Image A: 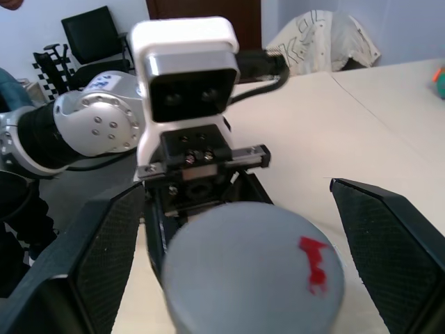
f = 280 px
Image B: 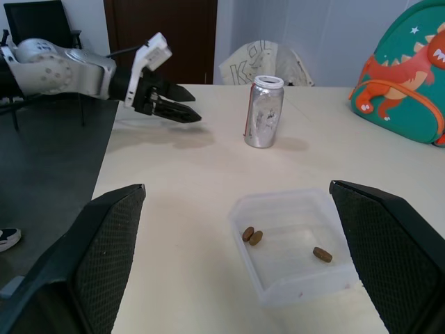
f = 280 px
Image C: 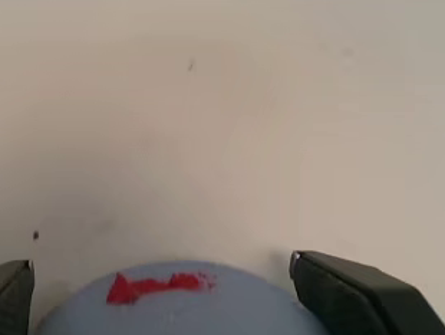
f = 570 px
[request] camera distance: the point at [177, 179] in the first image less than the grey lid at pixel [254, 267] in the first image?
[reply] no
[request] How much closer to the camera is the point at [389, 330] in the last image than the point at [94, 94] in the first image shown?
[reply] 13.1 centimetres
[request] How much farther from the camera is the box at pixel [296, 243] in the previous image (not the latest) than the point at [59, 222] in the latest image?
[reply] 16.7 centimetres
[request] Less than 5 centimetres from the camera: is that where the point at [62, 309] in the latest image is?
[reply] no
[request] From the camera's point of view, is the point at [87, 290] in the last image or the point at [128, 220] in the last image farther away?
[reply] the point at [128, 220] in the last image
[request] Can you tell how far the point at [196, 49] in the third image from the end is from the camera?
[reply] 11.4 centimetres
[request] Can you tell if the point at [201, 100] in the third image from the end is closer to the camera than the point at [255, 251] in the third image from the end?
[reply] no
